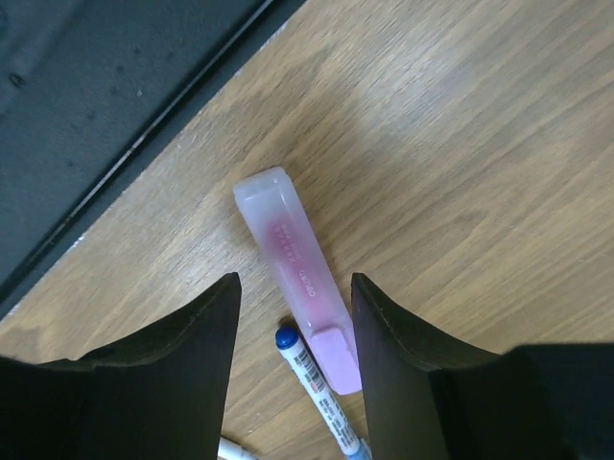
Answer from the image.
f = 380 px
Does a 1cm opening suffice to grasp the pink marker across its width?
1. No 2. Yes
1
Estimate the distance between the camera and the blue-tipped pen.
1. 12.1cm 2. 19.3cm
2
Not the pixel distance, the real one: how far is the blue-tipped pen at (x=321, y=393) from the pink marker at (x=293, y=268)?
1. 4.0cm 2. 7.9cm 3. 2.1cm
2
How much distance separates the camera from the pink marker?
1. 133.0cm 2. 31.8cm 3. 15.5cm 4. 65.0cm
3
